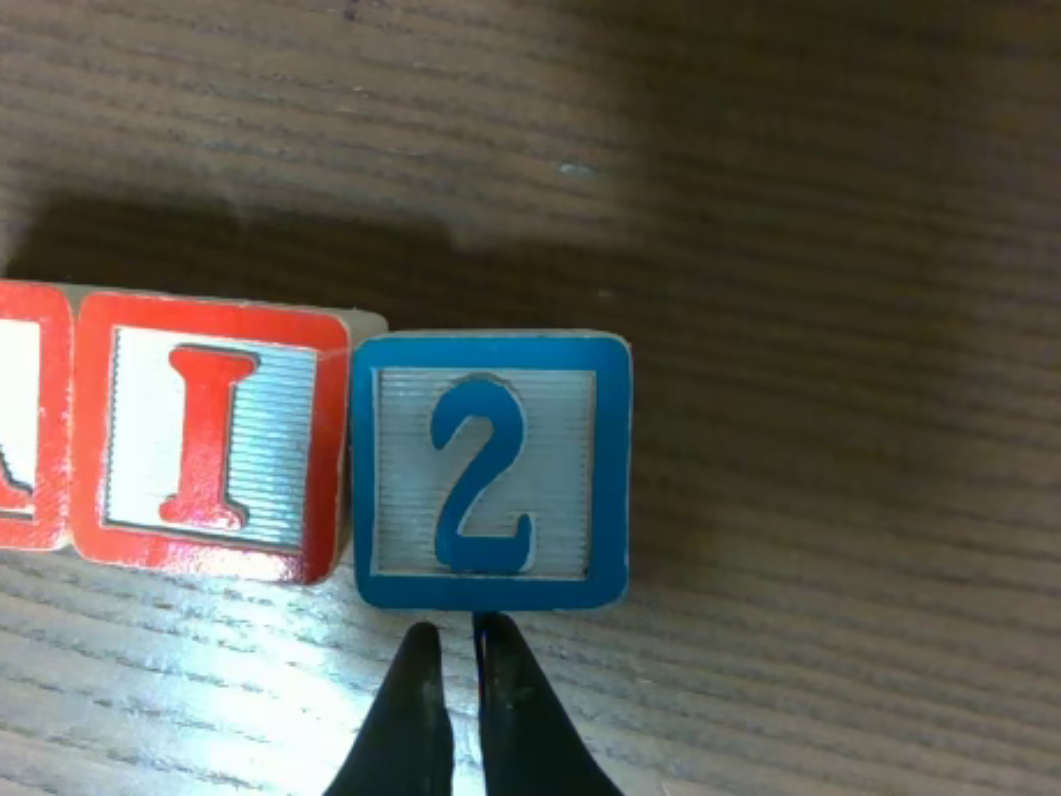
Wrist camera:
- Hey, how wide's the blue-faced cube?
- Approximately 29 mm.
